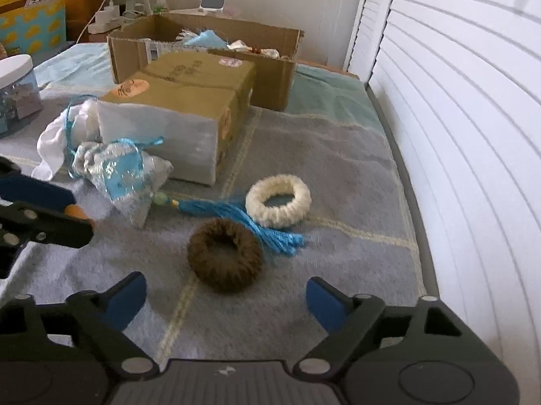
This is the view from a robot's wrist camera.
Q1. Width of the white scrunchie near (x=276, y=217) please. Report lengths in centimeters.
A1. 4.5 cm

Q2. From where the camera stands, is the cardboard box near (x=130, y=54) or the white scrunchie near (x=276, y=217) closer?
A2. the white scrunchie

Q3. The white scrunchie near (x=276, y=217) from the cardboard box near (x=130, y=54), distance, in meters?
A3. 0.268 m

